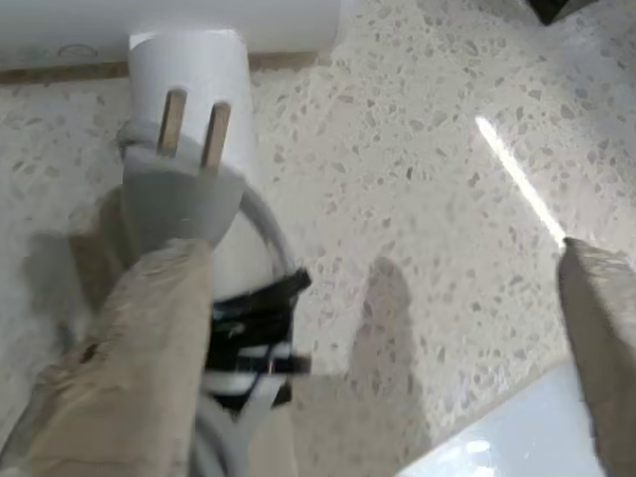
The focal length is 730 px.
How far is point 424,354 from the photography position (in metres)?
0.223

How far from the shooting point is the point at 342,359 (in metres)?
0.221

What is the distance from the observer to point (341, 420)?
21.5 centimetres

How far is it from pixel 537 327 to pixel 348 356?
0.200 ft

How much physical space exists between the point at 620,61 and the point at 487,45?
4.7 cm

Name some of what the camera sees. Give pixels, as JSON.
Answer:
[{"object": "plug", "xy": [176, 190]}]

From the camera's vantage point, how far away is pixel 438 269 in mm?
231

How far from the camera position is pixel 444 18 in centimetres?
25.9

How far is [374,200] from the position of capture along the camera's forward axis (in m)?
0.236

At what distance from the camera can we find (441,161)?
0.796 feet

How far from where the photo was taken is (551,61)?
0.258 m

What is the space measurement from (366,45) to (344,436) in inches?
5.07

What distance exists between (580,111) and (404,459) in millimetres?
131

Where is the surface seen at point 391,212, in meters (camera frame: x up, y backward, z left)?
(0.008, -0.236, -0.024)

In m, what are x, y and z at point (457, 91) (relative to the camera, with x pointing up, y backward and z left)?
(0.049, -0.251, -0.047)
